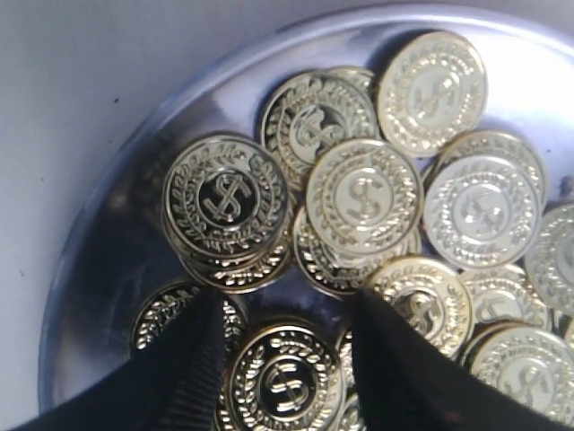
**Question:** To move the shiny silver plate at 118,259 farther from the middle of the picture, which way would it have to go, left or right?
**Answer:** left

**Question:** Suppose someone pokes the gold coin at 427,292 so it slides left in the picture; does it go away from the centre or toward the centre of the frame?
**Answer:** toward the centre

